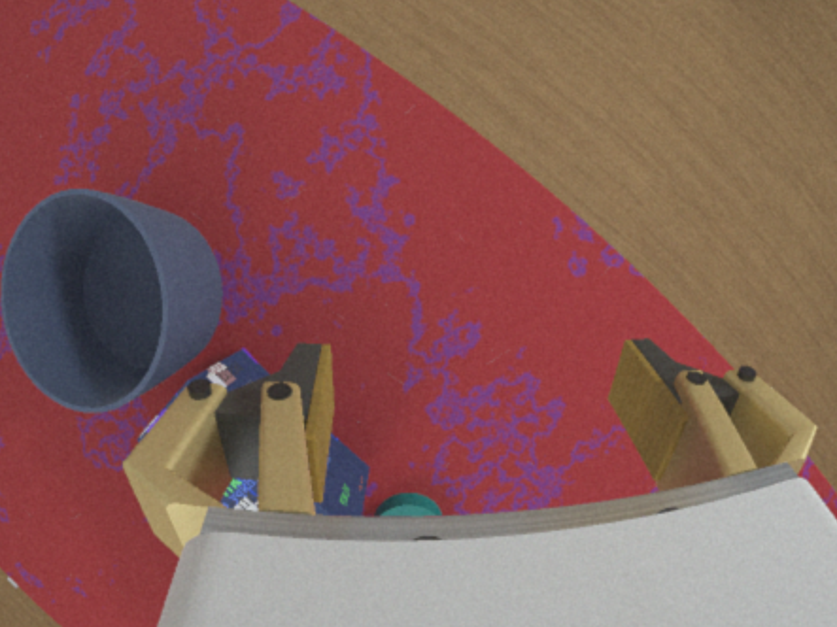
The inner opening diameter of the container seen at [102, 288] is 4.7 in.
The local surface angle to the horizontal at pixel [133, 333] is 0°.
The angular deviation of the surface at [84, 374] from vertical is 3°.
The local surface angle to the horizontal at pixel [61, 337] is 87°.
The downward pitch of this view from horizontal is 83°.
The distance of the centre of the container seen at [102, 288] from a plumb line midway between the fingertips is 7.9 in.
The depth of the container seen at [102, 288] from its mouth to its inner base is 3.2 in.
